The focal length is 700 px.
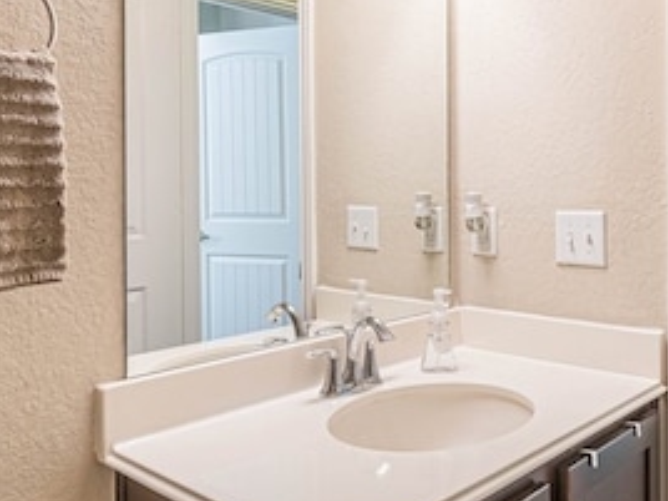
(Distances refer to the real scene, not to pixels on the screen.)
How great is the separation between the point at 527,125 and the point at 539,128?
0.04 metres

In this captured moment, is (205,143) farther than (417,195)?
No

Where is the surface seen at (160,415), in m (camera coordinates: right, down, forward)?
(-0.27, 0.26, 1.23)

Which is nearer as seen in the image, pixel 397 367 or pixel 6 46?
pixel 6 46

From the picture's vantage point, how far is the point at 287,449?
45.2 inches

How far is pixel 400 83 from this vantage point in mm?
1674

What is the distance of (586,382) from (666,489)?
0.28 m

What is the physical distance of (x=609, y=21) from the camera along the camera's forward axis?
1.42 metres

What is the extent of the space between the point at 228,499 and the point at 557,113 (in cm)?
107

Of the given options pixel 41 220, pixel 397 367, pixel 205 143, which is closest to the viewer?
pixel 41 220

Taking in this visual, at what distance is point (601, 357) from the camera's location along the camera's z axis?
4.86ft

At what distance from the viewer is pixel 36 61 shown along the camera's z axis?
3.28 feet

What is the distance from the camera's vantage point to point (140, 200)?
1223mm

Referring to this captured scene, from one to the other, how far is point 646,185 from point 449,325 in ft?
1.90

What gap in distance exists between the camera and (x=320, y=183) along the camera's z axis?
61.6 inches

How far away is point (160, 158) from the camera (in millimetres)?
1245

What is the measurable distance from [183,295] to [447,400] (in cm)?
57

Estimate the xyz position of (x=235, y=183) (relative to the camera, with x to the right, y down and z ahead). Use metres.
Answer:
(-0.18, -0.14, 1.39)

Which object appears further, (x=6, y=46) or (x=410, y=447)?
(x=410, y=447)

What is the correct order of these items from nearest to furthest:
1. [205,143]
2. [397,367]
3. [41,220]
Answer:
[41,220], [205,143], [397,367]

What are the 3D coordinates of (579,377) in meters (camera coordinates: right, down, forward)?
(0.52, 0.26, 1.45)

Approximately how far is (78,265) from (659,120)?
1.12m

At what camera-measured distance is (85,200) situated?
1150 mm
